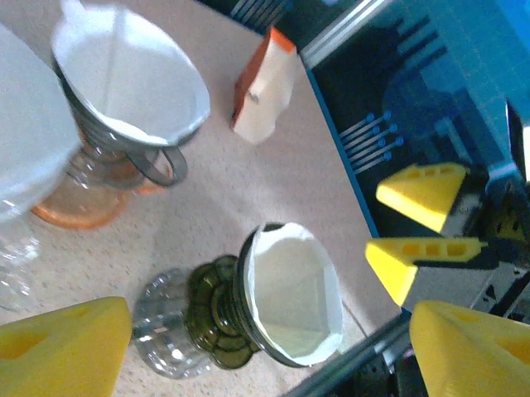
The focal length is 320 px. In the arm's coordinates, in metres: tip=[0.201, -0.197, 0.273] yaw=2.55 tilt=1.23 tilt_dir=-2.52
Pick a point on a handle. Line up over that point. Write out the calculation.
Handle: at (175, 159)
Where the gripper would land: (37, 378)
Error right in the image ≈ 0.007 m
Error up in the image ≈ 0.133 m
Image right, in the arm's axes = (cos(yaw), sin(yaw)) = (cos(2.55), sin(2.55)) = (-0.830, 0.558)
Image up, in the arm's axes = (-sin(yaw), cos(yaw)) = (-0.558, -0.830)
Move = error right × image right + error up × image up = 0.007 × (-0.830, 0.558) + 0.133 × (-0.558, -0.830) = (-0.080, -0.106) m
New position = tip + move = (0.201, -0.197) + (-0.080, -0.106) = (0.121, -0.303) m
Distance to move = √((-0.080)² + (-0.106)²) = 0.133 m
Lined up before the move (within 0.02 m)? 0.133 ≥ 0.02, so no
